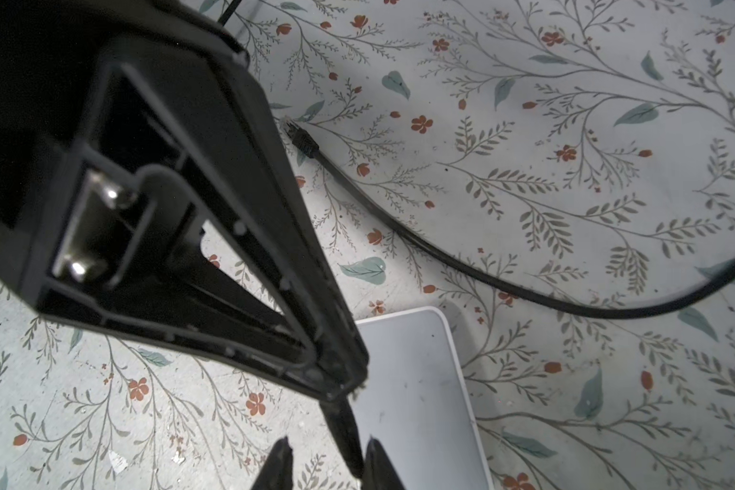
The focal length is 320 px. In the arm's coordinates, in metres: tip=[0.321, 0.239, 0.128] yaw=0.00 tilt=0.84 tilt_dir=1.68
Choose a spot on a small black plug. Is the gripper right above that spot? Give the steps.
Small black plug: pixel (304, 140)
Where the gripper would land: (347, 428)
Gap right in the image ~ -0.028 m
Gap up in the image ~ 0.202 m
Image right, in the arm's axes = (cos(yaw), sin(yaw)) = (cos(0.00), sin(0.00)) = (1.000, 0.000)
Image up, in the arm's axes = (-sin(yaw), cos(yaw)) = (0.000, 1.000)
Move = gap right * image right + gap up * image up = -0.028 * (1.000, 0.000) + 0.202 * (0.000, 1.000) = (-0.028, 0.202) m
New position = tip + move = (0.321, 0.239) + (-0.028, 0.202) = (0.293, 0.441) m
Distance to move = sqrt((-0.028)**2 + 0.202**2) = 0.204 m
Lined up (within 0.02 m)? 0.204 >= 0.02, so no
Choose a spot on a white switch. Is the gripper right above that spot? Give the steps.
White switch: pixel (422, 415)
Where the gripper would land: (347, 428)
Gap right in the image ~ 0.044 m
Gap up in the image ~ 0.007 m
Image right, in the arm's axes = (cos(yaw), sin(yaw)) = (cos(0.00), sin(0.00)) = (1.000, 0.000)
Image up, in the arm's axes = (-sin(yaw), cos(yaw)) = (0.000, 1.000)
Move = gap right * image right + gap up * image up = 0.044 * (1.000, 0.000) + 0.007 * (0.000, 1.000) = (0.044, 0.007) m
New position = tip + move = (0.321, 0.239) + (0.044, 0.007) = (0.365, 0.246) m
Distance to move = sqrt(0.044**2 + 0.007**2) = 0.045 m
Lined up (within 0.02 m)? 0.045 >= 0.02, so no
